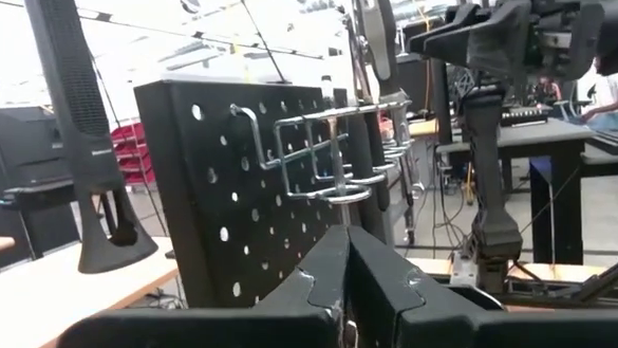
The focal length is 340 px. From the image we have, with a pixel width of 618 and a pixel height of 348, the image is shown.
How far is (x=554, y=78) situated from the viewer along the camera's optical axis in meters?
0.273

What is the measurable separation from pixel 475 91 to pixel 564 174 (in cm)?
78.2

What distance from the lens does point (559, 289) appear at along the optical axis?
0.641 meters

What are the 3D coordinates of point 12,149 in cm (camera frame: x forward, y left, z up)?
(235.4, 200.0, 16.3)

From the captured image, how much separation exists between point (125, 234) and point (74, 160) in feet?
0.977

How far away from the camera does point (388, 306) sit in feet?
0.208

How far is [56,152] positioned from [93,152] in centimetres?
174.7

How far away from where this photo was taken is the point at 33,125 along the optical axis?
95.96 inches

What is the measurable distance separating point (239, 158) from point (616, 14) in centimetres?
36.3

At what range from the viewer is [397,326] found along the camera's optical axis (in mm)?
61

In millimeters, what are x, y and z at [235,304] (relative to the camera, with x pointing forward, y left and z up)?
(140, 30, -53)

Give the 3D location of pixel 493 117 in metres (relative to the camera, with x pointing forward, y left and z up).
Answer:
(0.561, -0.309, 0.094)

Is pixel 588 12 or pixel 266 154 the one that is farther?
pixel 588 12

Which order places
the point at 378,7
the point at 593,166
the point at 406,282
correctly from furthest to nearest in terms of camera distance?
the point at 593,166 → the point at 378,7 → the point at 406,282

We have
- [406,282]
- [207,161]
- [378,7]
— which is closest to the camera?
[406,282]

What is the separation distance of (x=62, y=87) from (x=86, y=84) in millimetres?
72

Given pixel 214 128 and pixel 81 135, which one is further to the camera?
pixel 81 135

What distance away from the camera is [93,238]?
3.806 feet

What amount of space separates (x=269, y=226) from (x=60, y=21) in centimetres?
133.2

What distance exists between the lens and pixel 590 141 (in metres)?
1.129

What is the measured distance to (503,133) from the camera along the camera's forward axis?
1320 millimetres

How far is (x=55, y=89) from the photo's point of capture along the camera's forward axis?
112.5 cm
